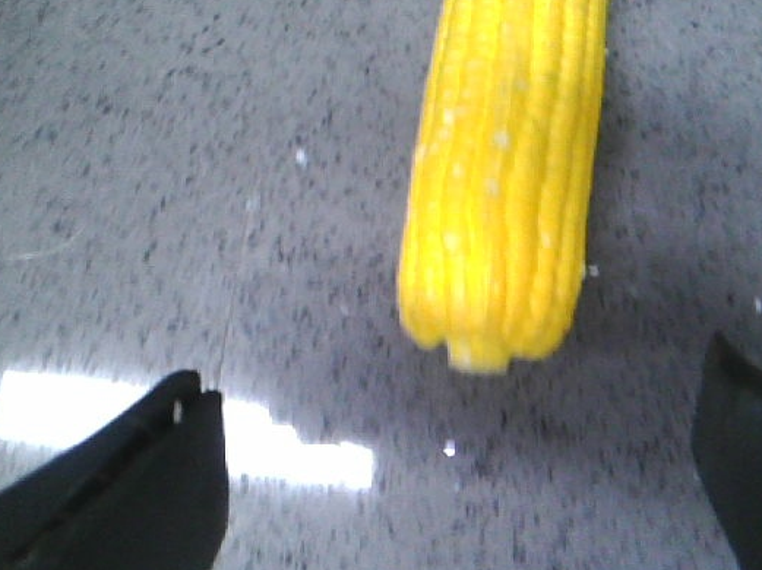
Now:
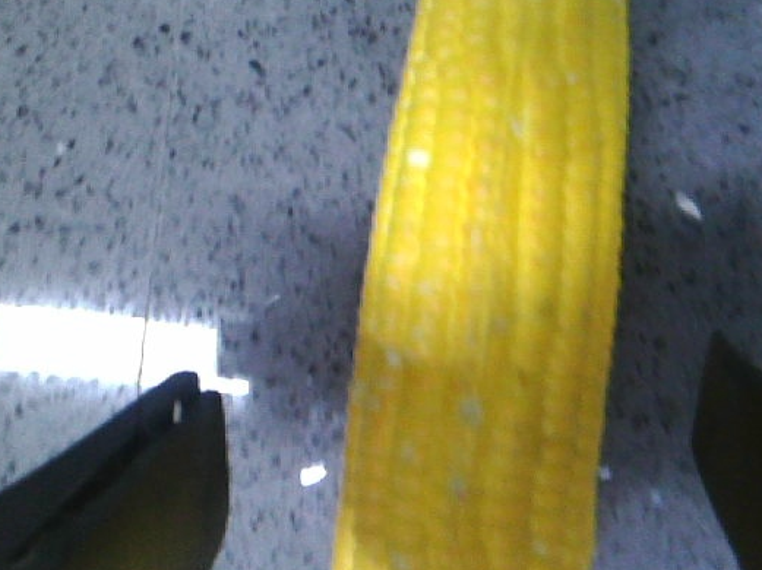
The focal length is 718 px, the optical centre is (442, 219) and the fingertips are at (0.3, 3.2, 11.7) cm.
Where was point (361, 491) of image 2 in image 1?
[422, 209]
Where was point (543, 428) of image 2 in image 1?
[548, 160]
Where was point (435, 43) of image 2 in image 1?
out of view
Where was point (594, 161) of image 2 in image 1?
out of view
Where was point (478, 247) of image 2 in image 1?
[507, 36]
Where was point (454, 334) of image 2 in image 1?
[489, 92]
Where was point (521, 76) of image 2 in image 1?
out of view
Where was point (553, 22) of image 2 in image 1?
out of view
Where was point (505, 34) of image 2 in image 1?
out of view
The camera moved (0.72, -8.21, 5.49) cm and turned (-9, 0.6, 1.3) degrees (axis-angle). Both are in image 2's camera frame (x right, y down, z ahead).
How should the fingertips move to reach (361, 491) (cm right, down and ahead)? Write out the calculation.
Same point in image 1: (422, 209)
Lens distortion: small
Without the rotation = (422, 209) rotated by (9, -0.6, -1.3) degrees = (413, 96)
Parallax in y = 96 - 491 = -395 px
Pixels from centre = 96 - 219 = -123 px
Depth = (focal length × move down - pixels from centre × move ahead) / parallax = (718 × (-8.21) - (-123) × 5.49) / (-395) = (-5894.78 - (-675.27)) / (-395) = -5219.51 / (-395) = 13.2 cm
Right of the camera = (x - centre x) × depth / focal length = (361 - 442) × 13.2 / 718 = -1.5 cm
Down from the camera = (y - centre y) × depth / focal length = (491 - 219) × 13.2 / 718 = 5.0 cm
From the fingertips = (right, down, depth) - fingertips = (-1.5, 5.0, 13.2) - (0.3, 3.2, 11.7) = (-1.8, 1.8, 1.5) cm
Is that point where the fingertips would close? no
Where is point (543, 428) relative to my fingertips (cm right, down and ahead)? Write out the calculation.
Same point in image 1: (548, 160)
Lens distortion: small
Without the rotation = (548, 160) rotated by (9, -0.6, -1.3) degrees = (540, 42)
Parallax in y = 42 - 428 = -386 px
Pixels from centre = 42 - 219 = -177 px
Depth = (focal length × move down - pixels from centre × move ahead) / parallax = (718 × (-8.21) - (-177) × 5.49) / (-386) = (-5894.78 - (-971.73)) / (-386) = -4923.05 / (-386) = 12.8 cm
Right of the camera = (x - centre x) × depth / focal length = (543 - 442) × 12.8 / 718 = 1.8 cm
Down from the camera = (y - centre y) × depth / focal length = (428 - 219) × 12.8 / 718 = 3.7 cm
From the fingertips = (right, down, depth) - fingertips = (1.8, 3.7, 12.8) - (0.3, 3.2, 11.7) = (1.5, 0.5, 1.1) cm
Is that point where the fingertips would close? maybe
